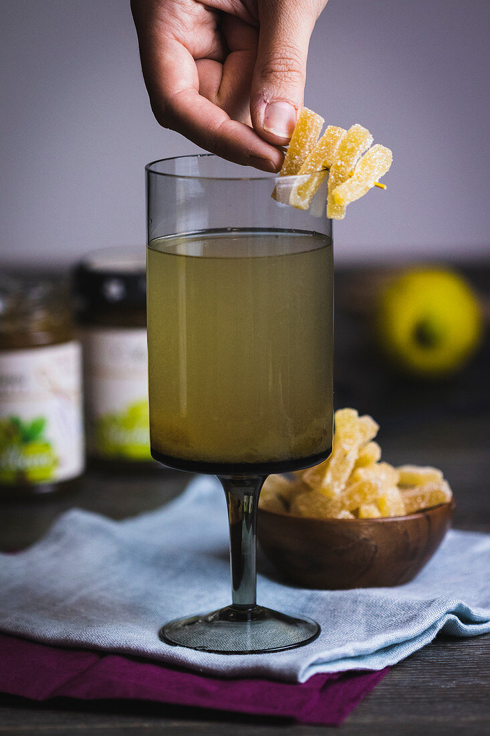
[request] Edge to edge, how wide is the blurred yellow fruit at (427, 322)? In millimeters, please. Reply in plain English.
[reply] My estimate is 69 mm.
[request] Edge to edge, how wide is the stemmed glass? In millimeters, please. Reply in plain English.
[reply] My estimate is 63 mm.
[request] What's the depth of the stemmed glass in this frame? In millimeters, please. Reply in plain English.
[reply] I'd estimate 496 mm.
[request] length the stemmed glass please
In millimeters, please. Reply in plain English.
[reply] Somewhere around 172 mm.
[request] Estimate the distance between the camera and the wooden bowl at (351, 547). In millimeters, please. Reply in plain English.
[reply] About 545 mm from the camera.
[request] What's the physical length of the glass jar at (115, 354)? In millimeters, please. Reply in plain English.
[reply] Somewhere around 112 mm.
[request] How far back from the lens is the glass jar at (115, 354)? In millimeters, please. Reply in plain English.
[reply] Looks like 738 mm.
